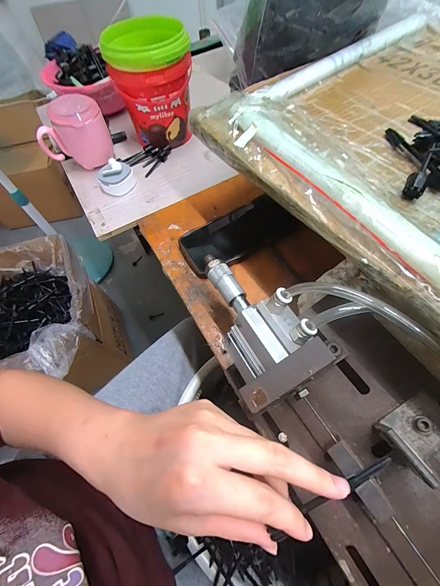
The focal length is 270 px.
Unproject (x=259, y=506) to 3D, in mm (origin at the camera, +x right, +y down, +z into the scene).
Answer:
(21, 114, 141)

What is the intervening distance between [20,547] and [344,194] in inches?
14.01

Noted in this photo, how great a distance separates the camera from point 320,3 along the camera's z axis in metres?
0.310

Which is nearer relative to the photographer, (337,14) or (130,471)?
(130,471)

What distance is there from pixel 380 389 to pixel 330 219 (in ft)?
0.490

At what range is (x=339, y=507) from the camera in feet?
0.683

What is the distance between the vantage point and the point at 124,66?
0.393 meters

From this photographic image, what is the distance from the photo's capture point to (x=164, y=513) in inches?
5.58

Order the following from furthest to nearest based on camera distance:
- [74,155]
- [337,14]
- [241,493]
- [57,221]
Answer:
1. [57,221]
2. [74,155]
3. [337,14]
4. [241,493]

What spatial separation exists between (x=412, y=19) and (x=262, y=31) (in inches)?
8.08

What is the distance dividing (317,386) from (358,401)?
0.034 meters

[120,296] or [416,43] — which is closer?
[416,43]

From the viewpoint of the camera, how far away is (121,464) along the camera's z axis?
0.165 meters

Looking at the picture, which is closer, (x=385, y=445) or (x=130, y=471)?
(x=130, y=471)

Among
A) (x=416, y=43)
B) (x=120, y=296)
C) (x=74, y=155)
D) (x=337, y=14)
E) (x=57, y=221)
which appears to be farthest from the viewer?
(x=57, y=221)

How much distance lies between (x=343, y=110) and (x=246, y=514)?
36.7cm

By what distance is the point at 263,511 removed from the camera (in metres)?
0.141

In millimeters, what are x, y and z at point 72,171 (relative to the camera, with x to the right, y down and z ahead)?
(-274, -226, 492)

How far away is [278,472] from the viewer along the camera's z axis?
146mm

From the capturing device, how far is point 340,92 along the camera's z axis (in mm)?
307

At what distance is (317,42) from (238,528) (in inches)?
20.22

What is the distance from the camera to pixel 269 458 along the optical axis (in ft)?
0.481

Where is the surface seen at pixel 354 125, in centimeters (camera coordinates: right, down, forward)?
(13.7, -17.0, 27.0)
